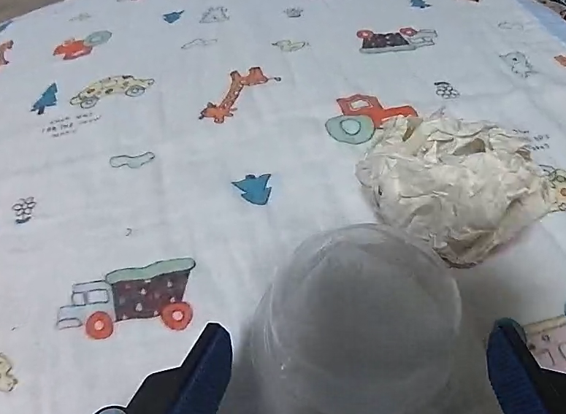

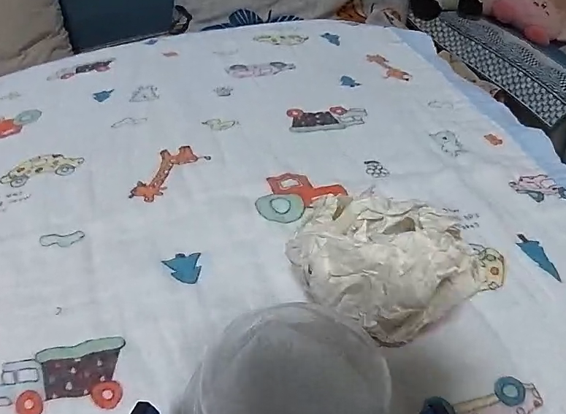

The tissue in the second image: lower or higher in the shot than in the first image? Lower
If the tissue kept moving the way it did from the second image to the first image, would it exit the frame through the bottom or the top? The top
